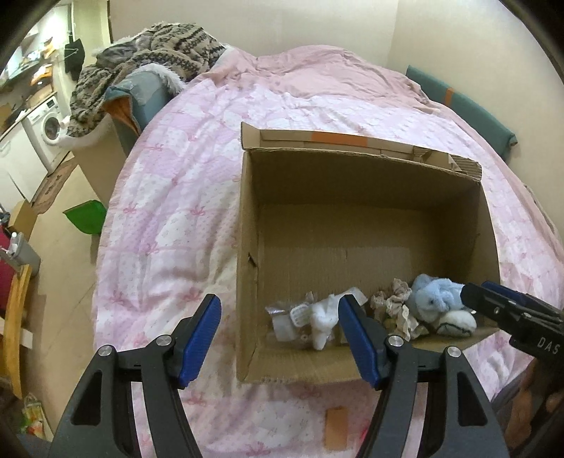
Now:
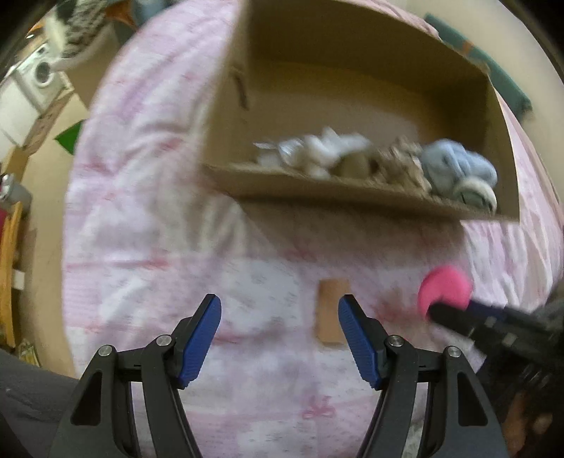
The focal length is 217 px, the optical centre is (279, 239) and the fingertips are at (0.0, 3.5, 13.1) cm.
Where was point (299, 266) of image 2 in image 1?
[308, 401]
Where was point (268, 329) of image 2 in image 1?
[289, 445]
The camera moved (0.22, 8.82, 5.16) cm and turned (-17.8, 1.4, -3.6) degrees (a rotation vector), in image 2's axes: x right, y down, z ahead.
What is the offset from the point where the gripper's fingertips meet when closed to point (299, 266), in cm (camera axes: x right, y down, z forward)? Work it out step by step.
Same point in image 1: (308, 401)
Lens distortion: too large to triangulate
Depth by eye: about 17.3 cm
Right of the camera = (x - centre x) * depth / focal length = (299 - 279) * 17.3 / 217 = 1.6 cm
Down from the camera = (y - centre y) * depth / focal length = (266 - 239) * 17.3 / 217 = 2.2 cm
Offset = (right, down, depth) - fingertips = (1.6, 2.2, 17.3) - (0.0, 3.5, 13.1) = (1.6, -1.3, 4.2) cm
Between the fingers? no
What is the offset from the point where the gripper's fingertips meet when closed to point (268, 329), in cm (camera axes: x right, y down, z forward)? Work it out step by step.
Same point in image 1: (289, 445)
Lens distortion: too large to triangulate
Depth by eye: about 15.4 cm
Right of the camera: about -0.8 cm
Down from the camera: about 6.8 cm
Offset = (right, down, depth) - fingertips = (-0.8, 6.8, 15.4) - (0.0, 3.5, 13.1) = (-0.8, 3.3, 2.3) cm
Between the fingers? no
